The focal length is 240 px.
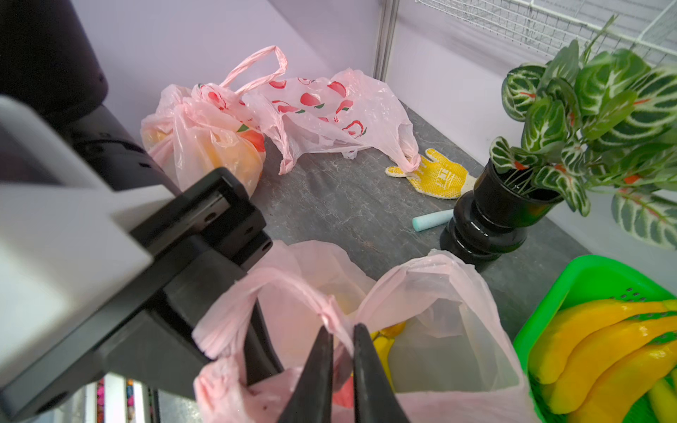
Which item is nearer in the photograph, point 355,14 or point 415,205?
point 415,205

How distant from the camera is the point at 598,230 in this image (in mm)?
445

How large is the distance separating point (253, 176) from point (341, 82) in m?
0.385

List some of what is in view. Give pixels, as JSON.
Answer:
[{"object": "yellow banana", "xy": [384, 344]}]

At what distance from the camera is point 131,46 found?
0.434m

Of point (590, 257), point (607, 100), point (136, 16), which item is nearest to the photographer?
point (607, 100)

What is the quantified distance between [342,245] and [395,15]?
2.047ft

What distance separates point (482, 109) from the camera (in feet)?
1.797

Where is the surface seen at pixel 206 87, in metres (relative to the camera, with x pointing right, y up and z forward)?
(-0.214, 0.177, 0.379)

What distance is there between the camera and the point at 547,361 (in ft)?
0.914

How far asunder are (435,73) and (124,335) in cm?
72.6

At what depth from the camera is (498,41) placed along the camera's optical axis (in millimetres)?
480

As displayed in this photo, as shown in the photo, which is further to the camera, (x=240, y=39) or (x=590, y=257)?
(x=240, y=39)

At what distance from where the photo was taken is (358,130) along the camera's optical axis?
1.872ft

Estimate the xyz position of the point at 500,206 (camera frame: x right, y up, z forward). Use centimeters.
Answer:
(20.2, -0.1, 29.9)

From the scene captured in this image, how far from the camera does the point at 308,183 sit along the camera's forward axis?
0.510 meters

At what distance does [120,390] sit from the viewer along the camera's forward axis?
29.7 centimetres

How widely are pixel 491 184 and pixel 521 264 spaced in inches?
8.82
